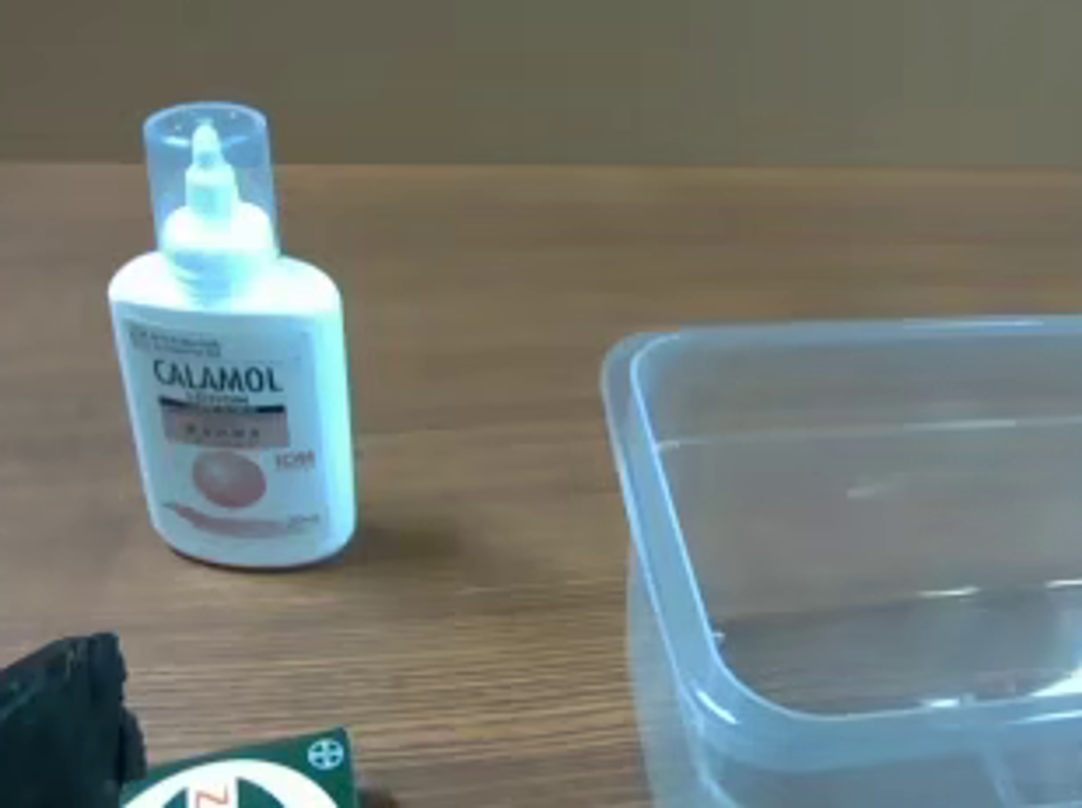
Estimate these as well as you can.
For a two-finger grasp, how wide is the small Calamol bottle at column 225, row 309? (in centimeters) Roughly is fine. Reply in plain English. 6 centimetres, roughly.
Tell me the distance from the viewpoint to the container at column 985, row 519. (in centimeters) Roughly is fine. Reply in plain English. Maybe 35 centimetres.
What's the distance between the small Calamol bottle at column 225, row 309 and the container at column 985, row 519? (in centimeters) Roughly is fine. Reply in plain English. Estimated: 23 centimetres.
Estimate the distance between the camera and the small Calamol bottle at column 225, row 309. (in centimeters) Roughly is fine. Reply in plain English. Close to 29 centimetres.
